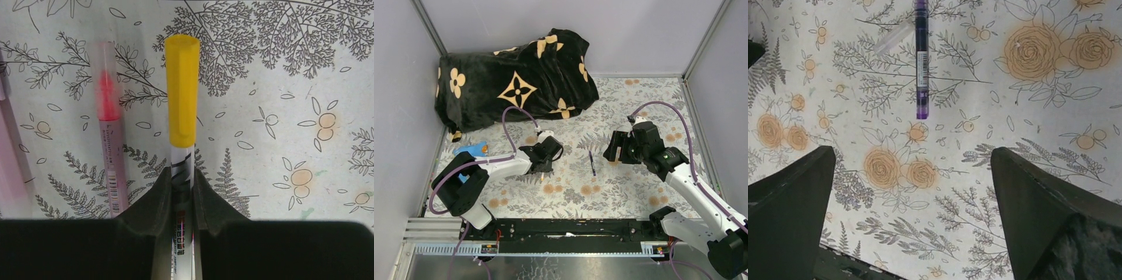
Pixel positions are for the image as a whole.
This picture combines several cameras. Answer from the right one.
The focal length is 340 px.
From fingertips to the dark blue pen at (x=922, y=44), what's the distance, in centimeters?
15.3 cm.
